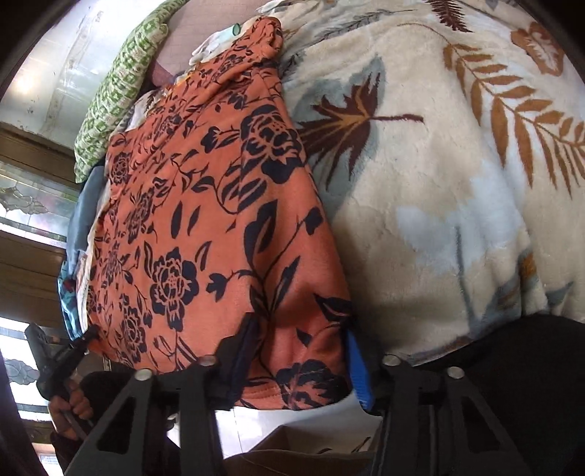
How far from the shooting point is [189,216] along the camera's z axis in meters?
0.168

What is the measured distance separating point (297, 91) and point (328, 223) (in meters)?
0.136

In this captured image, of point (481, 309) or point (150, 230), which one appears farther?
point (150, 230)

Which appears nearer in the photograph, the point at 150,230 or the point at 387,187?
the point at 387,187

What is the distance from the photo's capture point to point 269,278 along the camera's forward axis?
0.119 m

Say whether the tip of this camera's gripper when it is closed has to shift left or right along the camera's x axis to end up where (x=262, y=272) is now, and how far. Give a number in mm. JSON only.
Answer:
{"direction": "left", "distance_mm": 19}

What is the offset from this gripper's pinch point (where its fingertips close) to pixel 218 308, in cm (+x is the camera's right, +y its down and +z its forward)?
(-5.3, -0.4, 0.9)

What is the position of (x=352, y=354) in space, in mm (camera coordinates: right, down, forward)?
(24, 41, 88)

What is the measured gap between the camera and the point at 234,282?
0.127m

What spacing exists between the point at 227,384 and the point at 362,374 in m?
0.050

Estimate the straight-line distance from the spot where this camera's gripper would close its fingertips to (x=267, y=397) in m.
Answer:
0.061

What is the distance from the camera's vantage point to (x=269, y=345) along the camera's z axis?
0.125m

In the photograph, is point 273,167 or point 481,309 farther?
point 273,167

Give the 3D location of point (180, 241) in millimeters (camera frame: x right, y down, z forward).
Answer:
(-97, -13, 168)

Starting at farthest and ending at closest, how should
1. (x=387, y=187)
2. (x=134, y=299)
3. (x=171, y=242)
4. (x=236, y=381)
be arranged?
(x=134, y=299) > (x=171, y=242) > (x=387, y=187) > (x=236, y=381)

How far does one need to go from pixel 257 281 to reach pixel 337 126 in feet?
0.363

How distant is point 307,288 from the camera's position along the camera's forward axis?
10.7cm

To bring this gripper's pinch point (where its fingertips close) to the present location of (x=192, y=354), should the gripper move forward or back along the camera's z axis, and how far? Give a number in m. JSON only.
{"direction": "forward", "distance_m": 0.025}

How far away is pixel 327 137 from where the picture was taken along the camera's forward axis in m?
0.130

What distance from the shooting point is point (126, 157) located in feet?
1.099

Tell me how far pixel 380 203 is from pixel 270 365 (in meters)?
0.113

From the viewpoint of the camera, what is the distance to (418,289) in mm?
92

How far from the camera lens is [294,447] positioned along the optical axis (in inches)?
19.14

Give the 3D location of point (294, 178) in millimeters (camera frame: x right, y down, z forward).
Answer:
(-1, -42, 115)

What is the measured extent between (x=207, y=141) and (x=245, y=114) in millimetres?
69

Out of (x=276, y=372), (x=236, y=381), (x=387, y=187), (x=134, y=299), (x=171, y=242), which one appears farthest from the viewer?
(x=134, y=299)

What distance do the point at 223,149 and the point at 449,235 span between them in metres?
0.179
